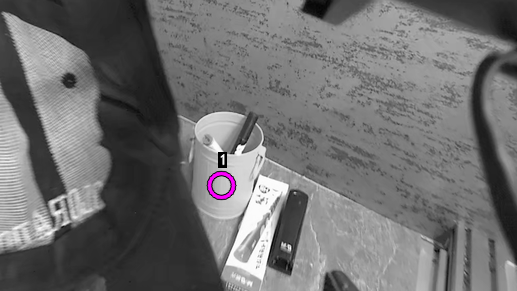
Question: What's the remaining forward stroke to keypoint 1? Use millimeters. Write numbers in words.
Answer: three hundred ten millimetres

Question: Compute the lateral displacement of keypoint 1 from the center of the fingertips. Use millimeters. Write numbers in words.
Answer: right: nine millimetres

